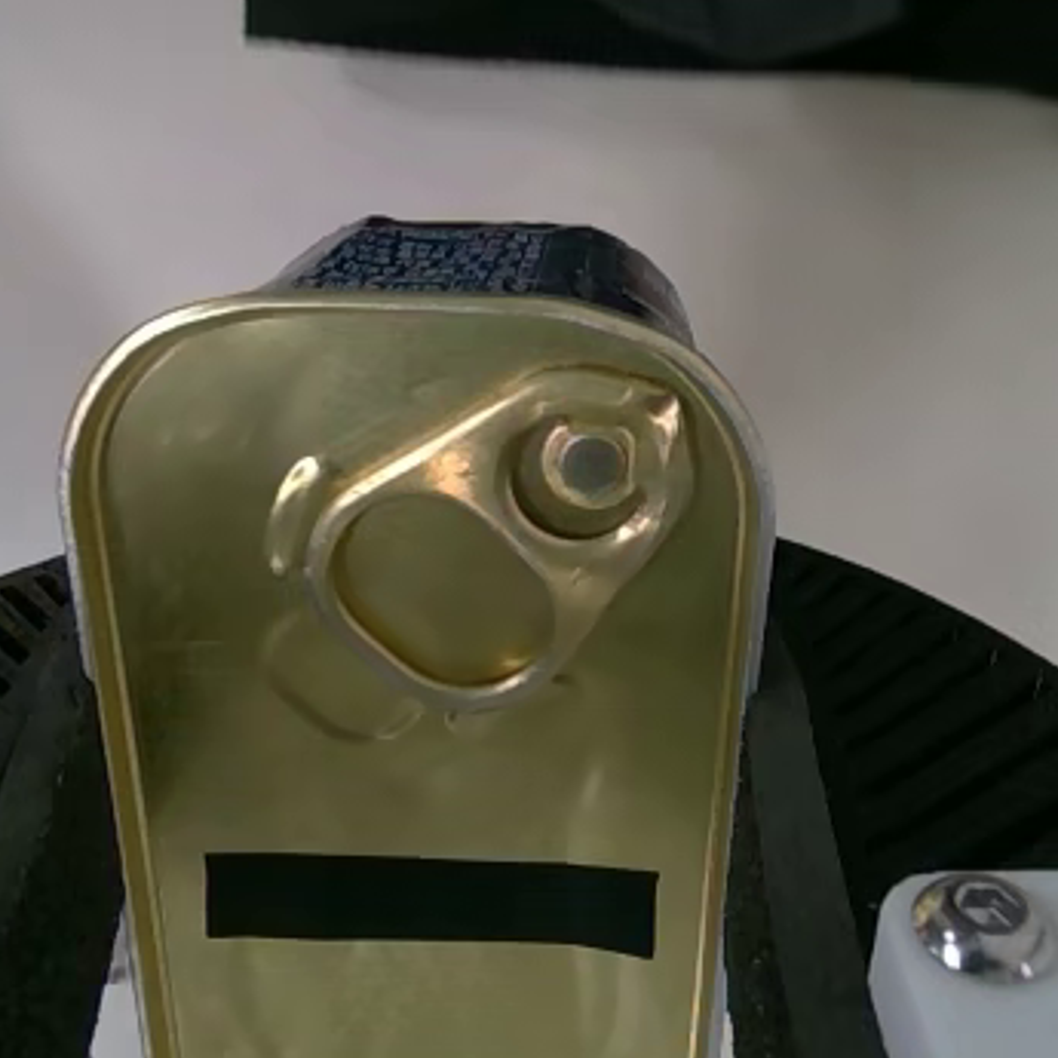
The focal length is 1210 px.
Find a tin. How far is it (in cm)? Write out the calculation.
Location: (427, 1044)
Endpoints: (105, 725), (740, 725)
Size in pixels = 740 - 105 = 635 px
True size ≈ 5.1 cm
Depth = focal length · true size / size in pixels = 1210 · 5.1 / 635 = 9.7 cm
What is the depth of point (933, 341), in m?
0.234
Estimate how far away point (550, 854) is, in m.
0.099
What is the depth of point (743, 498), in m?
0.090
